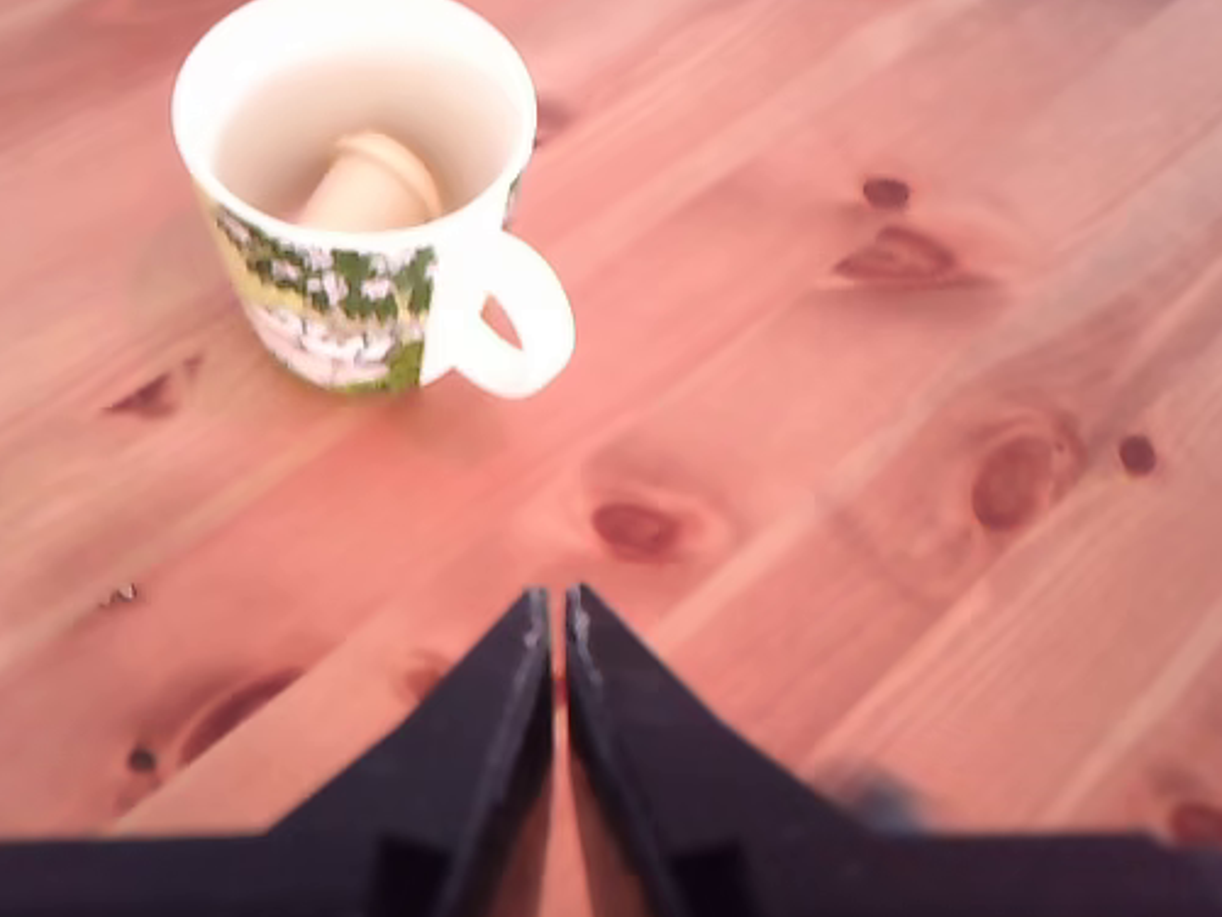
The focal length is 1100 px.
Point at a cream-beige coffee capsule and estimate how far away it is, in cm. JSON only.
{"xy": [364, 184], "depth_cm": 29.5}
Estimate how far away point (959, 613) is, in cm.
29.0
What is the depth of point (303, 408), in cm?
30.3
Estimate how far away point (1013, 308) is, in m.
0.34
